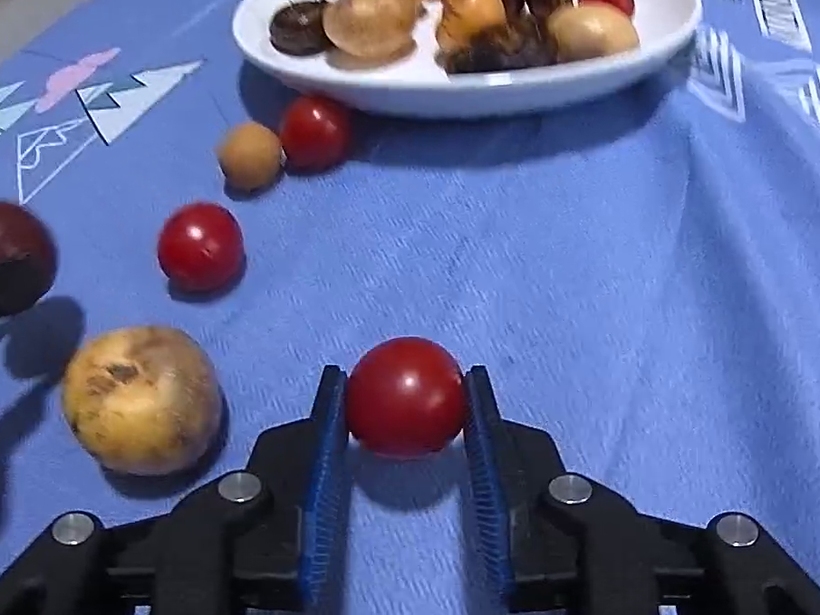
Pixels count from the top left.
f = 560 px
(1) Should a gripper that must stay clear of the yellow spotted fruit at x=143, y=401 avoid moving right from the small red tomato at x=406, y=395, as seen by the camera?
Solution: no
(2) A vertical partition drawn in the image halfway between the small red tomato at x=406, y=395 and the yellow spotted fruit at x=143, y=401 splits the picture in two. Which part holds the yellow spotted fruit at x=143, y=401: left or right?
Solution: left
